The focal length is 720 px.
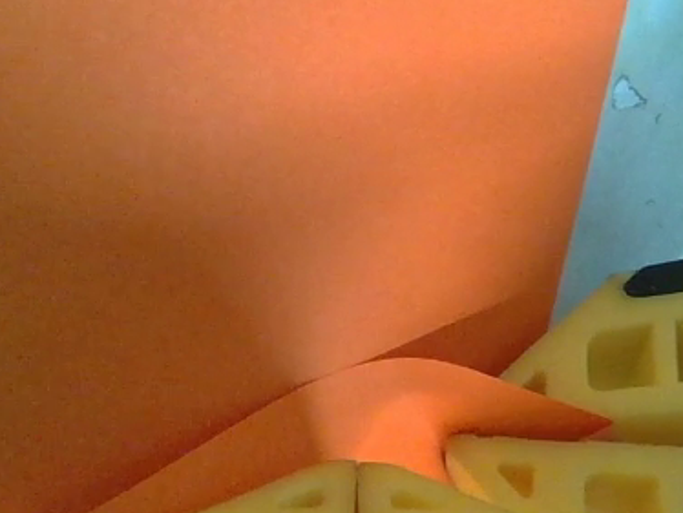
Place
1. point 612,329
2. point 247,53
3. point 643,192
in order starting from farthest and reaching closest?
point 643,192
point 612,329
point 247,53

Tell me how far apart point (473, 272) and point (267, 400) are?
0.039m

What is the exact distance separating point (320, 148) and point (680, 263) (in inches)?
2.69

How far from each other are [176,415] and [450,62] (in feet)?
0.181

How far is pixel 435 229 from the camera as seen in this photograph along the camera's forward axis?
101 mm

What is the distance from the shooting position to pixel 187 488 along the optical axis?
86 mm

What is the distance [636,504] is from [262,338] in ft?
0.190

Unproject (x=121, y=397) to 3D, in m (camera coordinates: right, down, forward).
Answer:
(-0.024, 0.015, 0.078)

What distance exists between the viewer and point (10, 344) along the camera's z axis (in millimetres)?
68

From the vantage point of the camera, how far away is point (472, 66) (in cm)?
9.5

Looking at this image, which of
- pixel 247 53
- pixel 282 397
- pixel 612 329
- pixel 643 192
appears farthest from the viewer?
pixel 643 192

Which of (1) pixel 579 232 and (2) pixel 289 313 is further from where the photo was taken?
(1) pixel 579 232

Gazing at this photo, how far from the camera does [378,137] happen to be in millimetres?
89

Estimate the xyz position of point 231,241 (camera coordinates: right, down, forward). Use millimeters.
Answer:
(-12, -2, 80)

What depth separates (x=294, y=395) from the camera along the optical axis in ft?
0.308

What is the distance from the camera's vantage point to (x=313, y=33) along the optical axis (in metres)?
0.077

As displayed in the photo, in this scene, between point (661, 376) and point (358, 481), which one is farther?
point (661, 376)

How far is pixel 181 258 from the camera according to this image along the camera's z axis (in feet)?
0.251

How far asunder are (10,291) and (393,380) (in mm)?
56

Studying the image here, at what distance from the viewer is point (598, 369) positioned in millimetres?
118

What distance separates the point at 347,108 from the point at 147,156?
25 mm

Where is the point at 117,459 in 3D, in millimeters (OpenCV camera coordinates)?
(-25, 22, 80)
